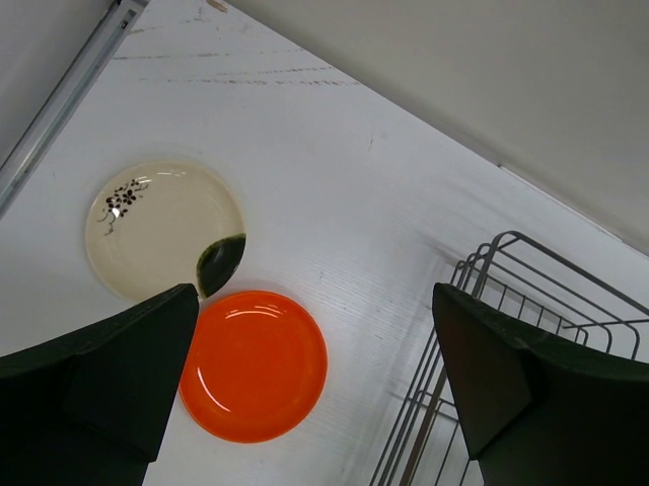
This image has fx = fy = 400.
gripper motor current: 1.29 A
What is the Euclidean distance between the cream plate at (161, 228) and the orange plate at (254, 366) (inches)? ~6.7 inches
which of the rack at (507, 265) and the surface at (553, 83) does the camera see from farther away Probably the rack at (507, 265).
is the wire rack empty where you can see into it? yes, looks empty
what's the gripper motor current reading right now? 1.29 A
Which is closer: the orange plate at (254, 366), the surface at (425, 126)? the orange plate at (254, 366)
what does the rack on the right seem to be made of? metal wire
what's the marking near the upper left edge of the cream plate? a dark floral design
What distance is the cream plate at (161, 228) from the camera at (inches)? About 16.0 inches.
